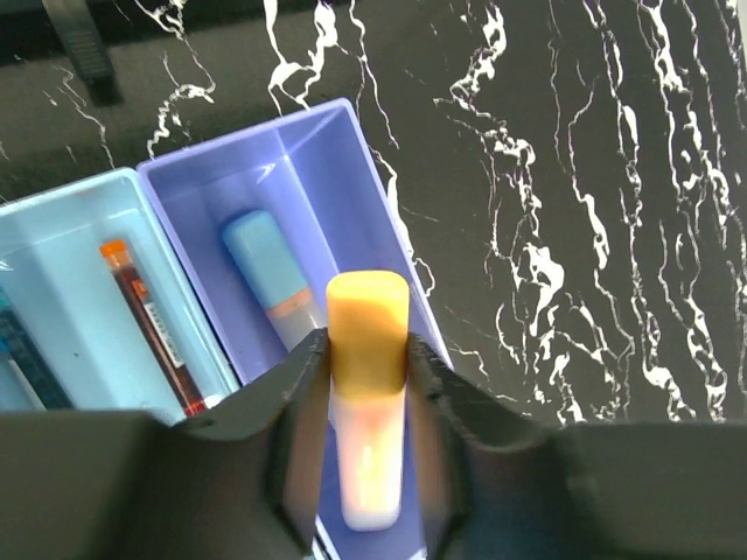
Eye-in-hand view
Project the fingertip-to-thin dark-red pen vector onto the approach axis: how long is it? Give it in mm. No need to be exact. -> 27
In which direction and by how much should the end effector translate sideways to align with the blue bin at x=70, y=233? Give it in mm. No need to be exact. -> left: 122
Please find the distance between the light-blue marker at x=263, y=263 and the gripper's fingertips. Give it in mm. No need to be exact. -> 72
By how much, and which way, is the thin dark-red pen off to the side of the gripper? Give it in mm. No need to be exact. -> left: 94
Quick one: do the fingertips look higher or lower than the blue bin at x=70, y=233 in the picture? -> lower
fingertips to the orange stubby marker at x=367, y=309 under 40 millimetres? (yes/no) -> yes
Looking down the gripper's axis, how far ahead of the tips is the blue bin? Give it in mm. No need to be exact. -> 51
